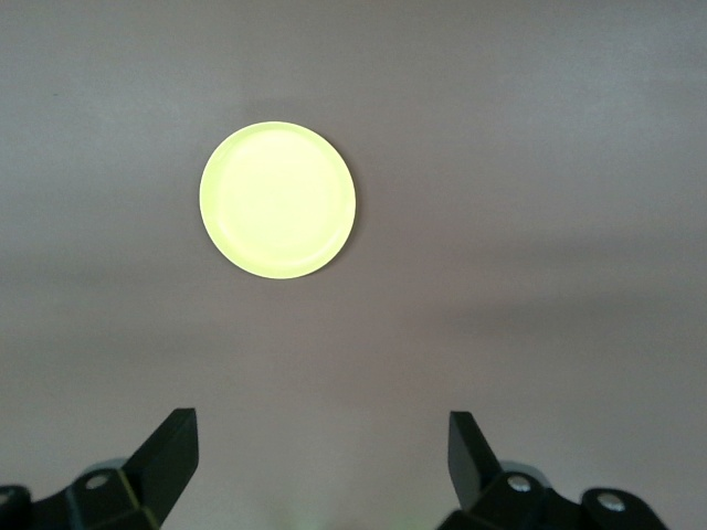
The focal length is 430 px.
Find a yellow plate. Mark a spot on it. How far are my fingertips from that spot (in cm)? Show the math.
Where the fingertips would meet: pixel (328, 422), depth ≈ 16.4 cm
Yellow plate: pixel (276, 193), depth ≈ 51.2 cm
Forward = object depth - fingertip depth = 51.2 - 16.4 = 34.8 cm
Right of the fingertips ≈ -8.5 cm
Down from the fingertips ≈ -14.7 cm
Total distance = sqrt(forward^2 + right^2 + down^2) = sqrt(34.8^2 + (-8.5)^2 + (-14.7)^2) = 38.7 cm
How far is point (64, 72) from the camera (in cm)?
48.8
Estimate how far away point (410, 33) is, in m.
0.472
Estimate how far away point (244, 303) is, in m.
0.549
